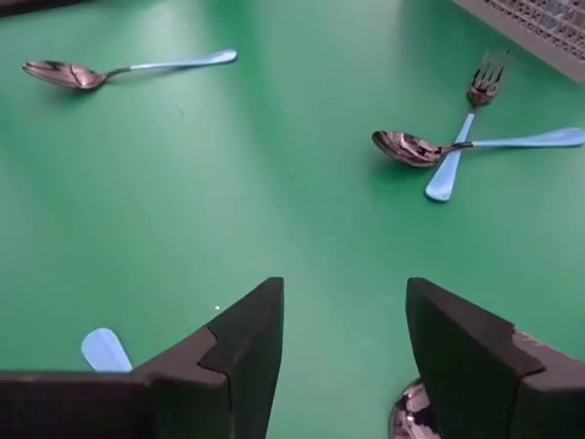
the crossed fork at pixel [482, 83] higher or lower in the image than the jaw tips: higher
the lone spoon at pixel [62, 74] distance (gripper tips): 38.3 cm
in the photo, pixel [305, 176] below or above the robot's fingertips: above
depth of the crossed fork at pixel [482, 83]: 39.1 cm
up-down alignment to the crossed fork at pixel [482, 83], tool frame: up 4.8 cm
